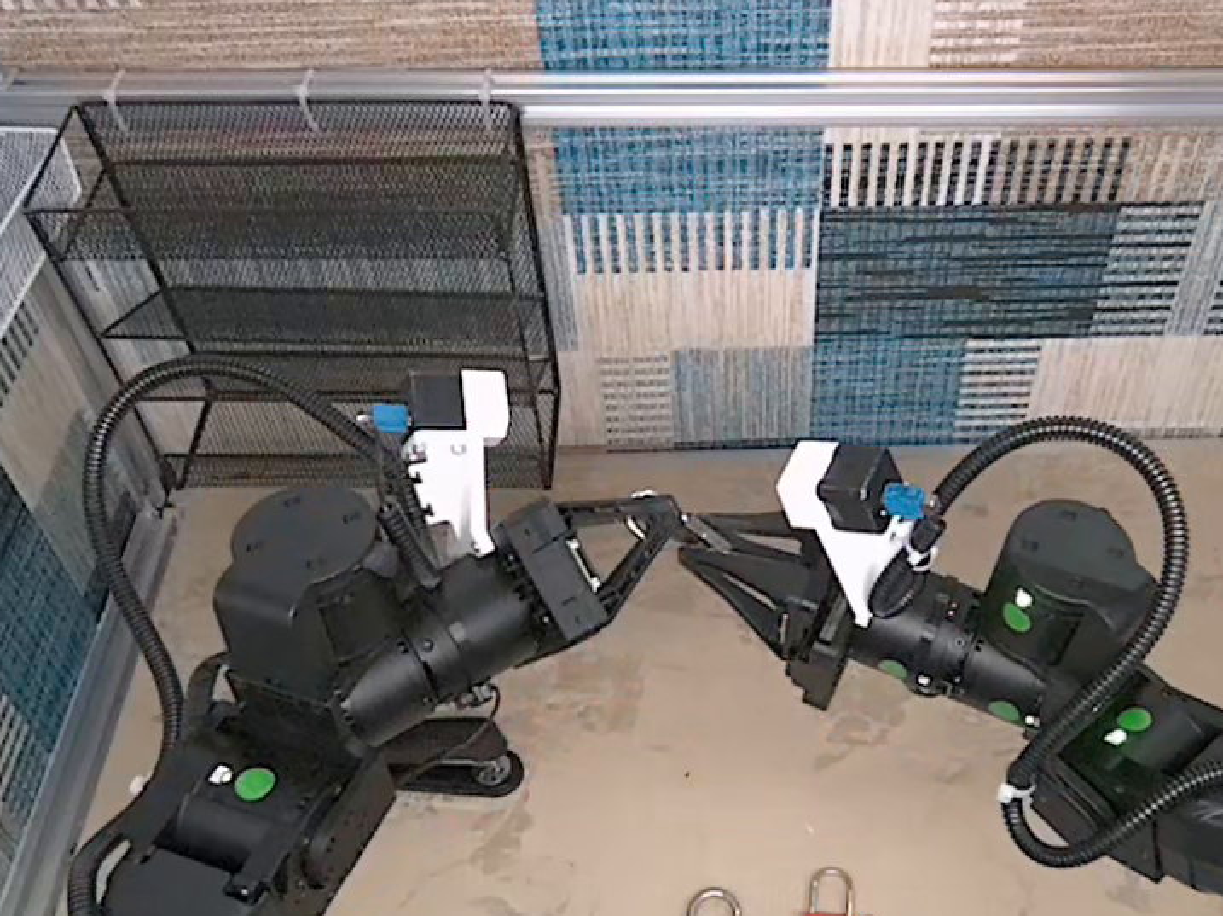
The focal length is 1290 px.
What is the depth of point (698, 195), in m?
1.071
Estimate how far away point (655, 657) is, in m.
1.087
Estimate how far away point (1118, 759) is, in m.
0.588
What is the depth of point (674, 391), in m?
1.229
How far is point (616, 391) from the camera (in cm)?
121.9
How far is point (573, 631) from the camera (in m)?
0.578
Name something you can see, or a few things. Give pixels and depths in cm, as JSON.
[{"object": "black stapler", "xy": [498, 771], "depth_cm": 100.1}]
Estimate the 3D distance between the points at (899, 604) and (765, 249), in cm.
57.3
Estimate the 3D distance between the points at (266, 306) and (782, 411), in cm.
47.6
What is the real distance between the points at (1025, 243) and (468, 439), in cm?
67.8
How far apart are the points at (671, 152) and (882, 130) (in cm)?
17.0
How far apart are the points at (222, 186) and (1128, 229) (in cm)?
75.6
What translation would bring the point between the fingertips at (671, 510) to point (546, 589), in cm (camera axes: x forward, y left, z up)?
-8.3, 5.2, -4.0
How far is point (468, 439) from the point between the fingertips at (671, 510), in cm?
11.1
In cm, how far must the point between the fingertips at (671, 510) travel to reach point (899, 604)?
12.6
